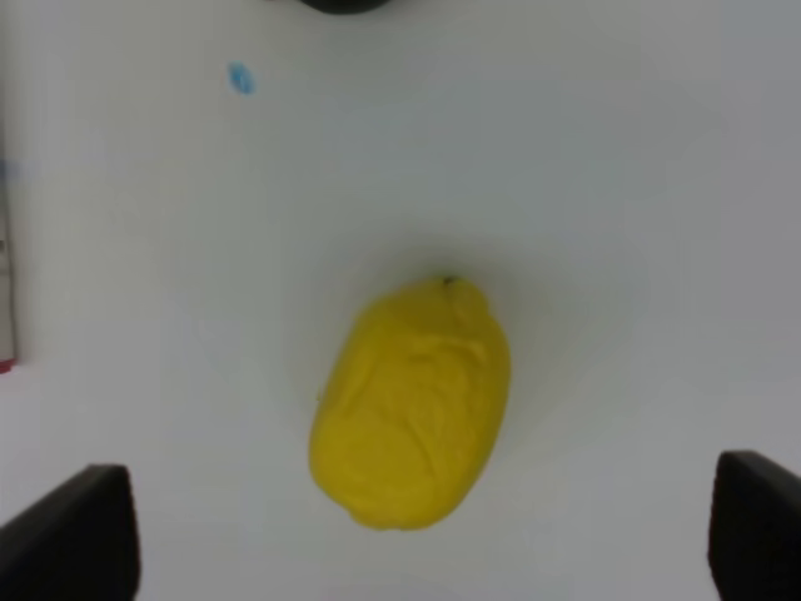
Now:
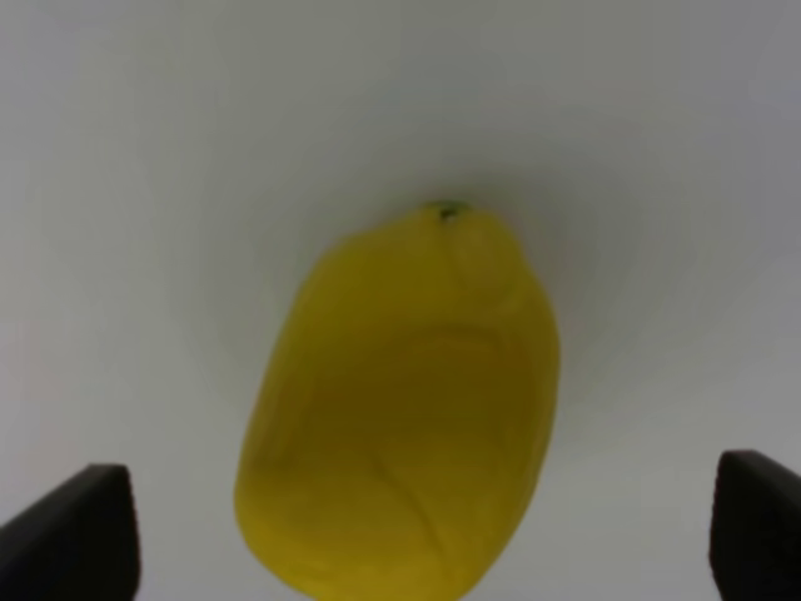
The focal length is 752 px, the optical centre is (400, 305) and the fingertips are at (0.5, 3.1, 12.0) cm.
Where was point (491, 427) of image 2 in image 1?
[467, 400]
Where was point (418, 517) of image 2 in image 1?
[422, 454]
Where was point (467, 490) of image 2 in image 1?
[452, 438]
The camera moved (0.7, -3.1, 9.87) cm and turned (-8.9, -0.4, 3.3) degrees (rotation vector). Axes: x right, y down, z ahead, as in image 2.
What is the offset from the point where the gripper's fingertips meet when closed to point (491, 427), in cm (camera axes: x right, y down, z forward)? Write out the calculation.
In image 1: (467, 400)
Lens distortion: small
Corrected for the turn = (467, 400) rotated by (8.9, 0.4, -3.3) degrees = (474, 279)
Parallax in y = 279 - 427 = -148 px
Pixels from centre = 279 - 305 = -26 px
Depth = (focal length * move down - pixels from centre * move ahead) / parallax = (752 * (-3.1) - (-26) * 9.87) / (-148) = (-2331.2 - (-256.62)) / (-148) = -2074.58 / (-148) = 14.0 cm
Right of the camera = (x - centre x) * depth / focal length = (491 - 400) * 14.0 / 752 = 1.7 cm
Down from the camera = (y - centre y) * depth / focal length = (427 - 305) * 14.0 / 752 = 2.3 cm
Offset = (right, down, depth) - fingertips = (1.7, 2.3, 14.0) - (0.5, 3.1, 12.0) = (1.2, -0.8, 2.0) cm
Is that point where the fingertips would close? no
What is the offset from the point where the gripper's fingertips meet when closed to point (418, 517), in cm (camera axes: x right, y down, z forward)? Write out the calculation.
In image 1: (422, 454)
Lens distortion: small
Corrected for the turn = (422, 454) rotated by (8.9, 0.4, -3.3) degrees = (432, 334)
Parallax in y = 334 - 517 = -183 px
Pixels from centre = 334 - 305 = 29 px
Depth = (focal length * move down - pixels from centre * move ahead) / parallax = (752 * (-3.1) - 29 * 9.87) / (-183) = (-2331.2 - 286.23) / (-183) = -2617.43 / (-183) = 14.3 cm
Right of the camera = (x - centre x) * depth / focal length = (418 - 400) * 14.3 / 752 = 0.3 cm
Down from the camera = (y - centre y) * depth / focal length = (517 - 305) * 14.3 / 752 = 4.0 cm
Offset = (right, down, depth) - fingertips = (0.3, 4.0, 14.3) - (0.5, 3.1, 12.0) = (-0.2, 0.9, 2.3) cm
Is that point where the fingertips would close? no
